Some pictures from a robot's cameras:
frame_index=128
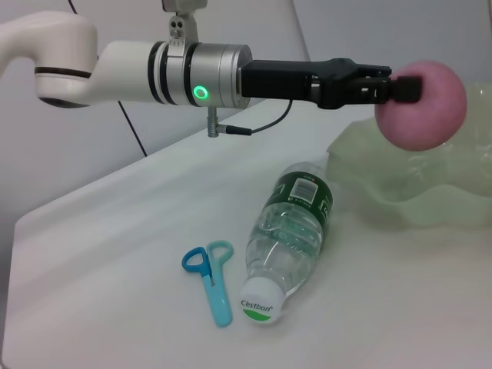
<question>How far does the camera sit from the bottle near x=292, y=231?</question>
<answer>377 millimeters.</answer>
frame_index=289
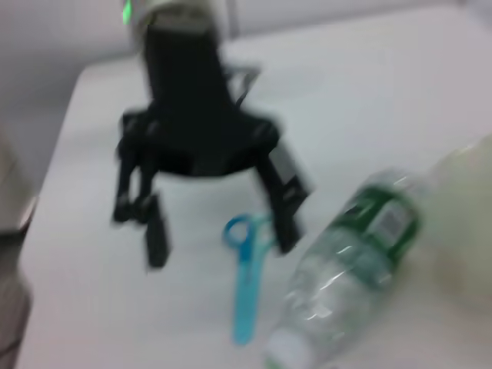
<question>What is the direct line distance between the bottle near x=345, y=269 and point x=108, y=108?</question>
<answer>417 millimeters.</answer>
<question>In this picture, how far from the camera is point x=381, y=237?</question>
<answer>322 millimeters.</answer>
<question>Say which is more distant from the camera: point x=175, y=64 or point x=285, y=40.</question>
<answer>Point x=285, y=40.</answer>
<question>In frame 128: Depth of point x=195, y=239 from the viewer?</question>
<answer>515 millimeters.</answer>
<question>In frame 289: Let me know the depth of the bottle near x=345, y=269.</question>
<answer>312 millimeters.</answer>
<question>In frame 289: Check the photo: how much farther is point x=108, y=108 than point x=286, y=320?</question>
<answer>309 millimeters.</answer>
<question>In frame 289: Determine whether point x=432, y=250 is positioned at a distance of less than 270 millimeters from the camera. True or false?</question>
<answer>False.</answer>
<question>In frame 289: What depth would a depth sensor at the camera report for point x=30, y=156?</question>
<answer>808 millimeters.</answer>
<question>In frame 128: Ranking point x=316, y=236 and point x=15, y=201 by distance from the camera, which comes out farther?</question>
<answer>Point x=15, y=201.</answer>
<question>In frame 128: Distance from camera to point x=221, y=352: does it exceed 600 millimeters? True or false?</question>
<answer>False.</answer>
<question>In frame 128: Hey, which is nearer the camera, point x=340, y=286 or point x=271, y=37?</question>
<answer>Point x=340, y=286.</answer>
